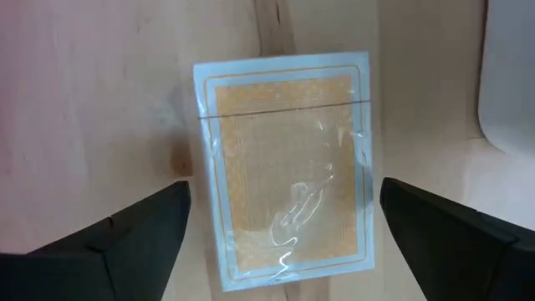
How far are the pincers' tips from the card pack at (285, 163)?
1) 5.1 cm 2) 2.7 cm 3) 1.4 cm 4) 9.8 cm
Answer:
3
